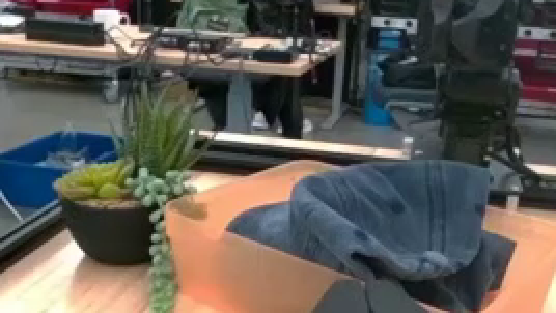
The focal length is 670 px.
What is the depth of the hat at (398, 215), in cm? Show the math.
Real size ≈ 16.7 cm
Endpoints: (301, 180), (512, 257)
Size in the image = √((512 - 301)² + (257 - 180)²) = 225 px
Depth = focal length × real size / size in the image = 670 × 16.7 / 225 = 49.7 cm
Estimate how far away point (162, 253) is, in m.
0.512
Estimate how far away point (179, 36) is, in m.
2.406
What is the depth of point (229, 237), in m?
0.466
